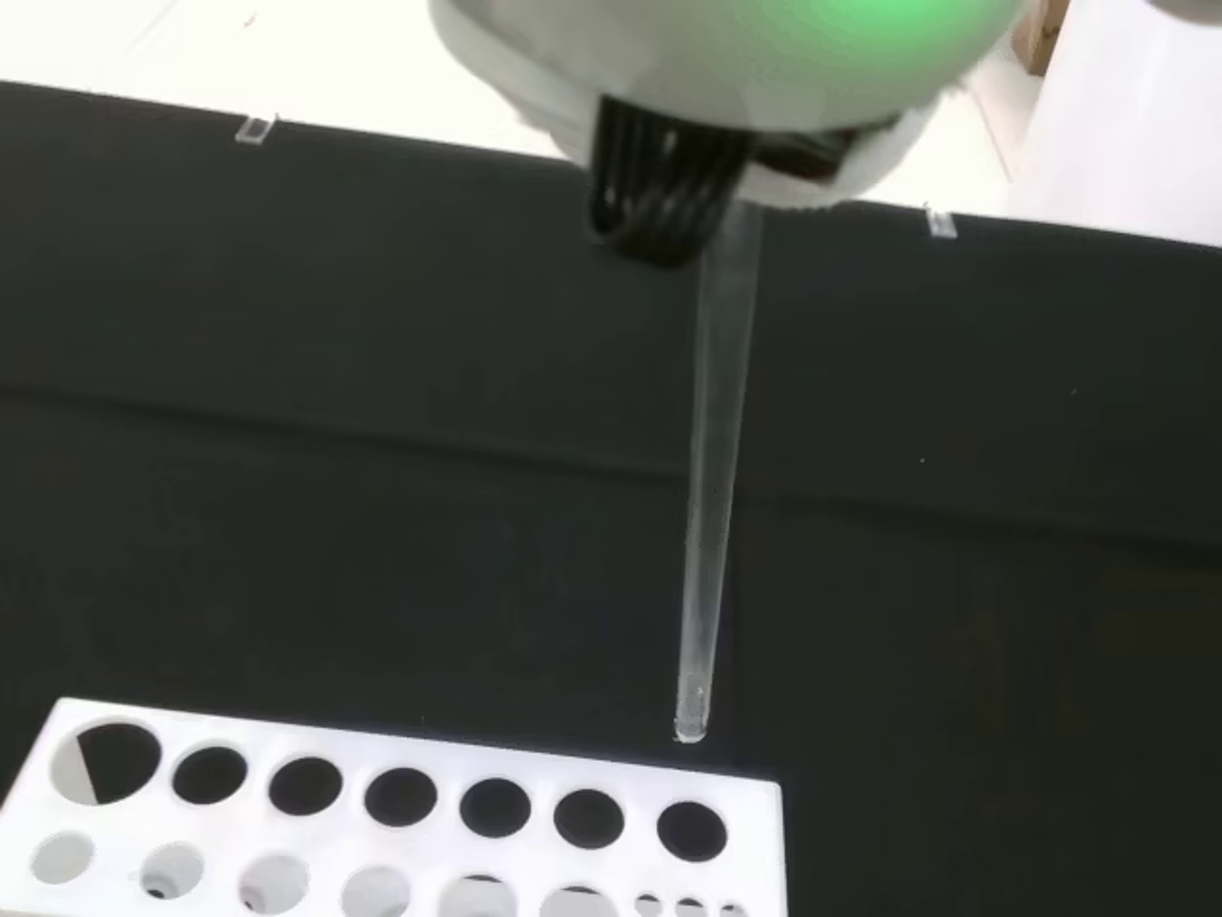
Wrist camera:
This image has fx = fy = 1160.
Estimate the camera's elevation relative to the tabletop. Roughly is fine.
0.40 meters
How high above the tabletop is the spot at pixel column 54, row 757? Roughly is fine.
0.08 meters
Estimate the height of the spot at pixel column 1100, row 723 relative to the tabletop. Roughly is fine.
0.00 meters
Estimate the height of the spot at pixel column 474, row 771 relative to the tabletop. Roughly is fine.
0.09 meters
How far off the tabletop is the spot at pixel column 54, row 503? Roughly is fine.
0.00 meters
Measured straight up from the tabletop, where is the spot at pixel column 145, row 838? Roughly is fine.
0.09 meters
